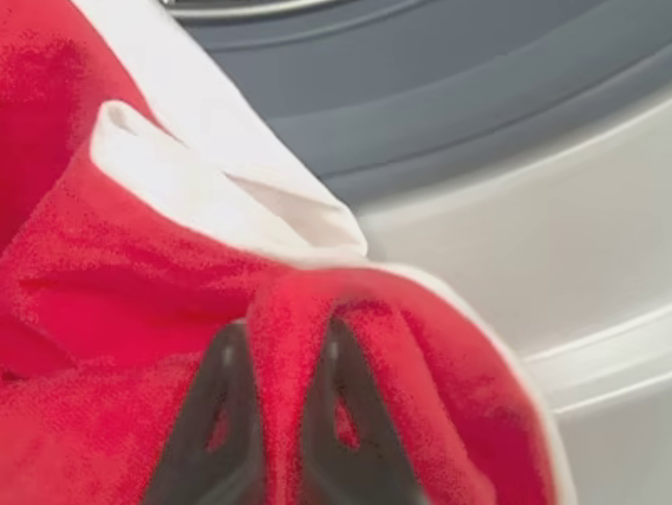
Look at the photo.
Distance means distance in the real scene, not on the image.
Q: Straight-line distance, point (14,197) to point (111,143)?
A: Around 0.039 m
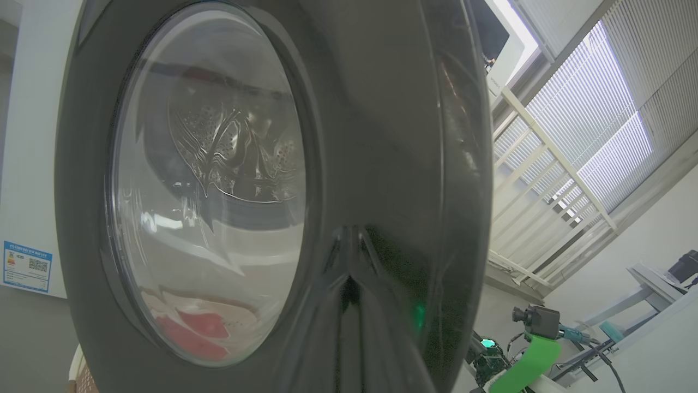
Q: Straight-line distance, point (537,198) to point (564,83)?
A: Around 0.847 m
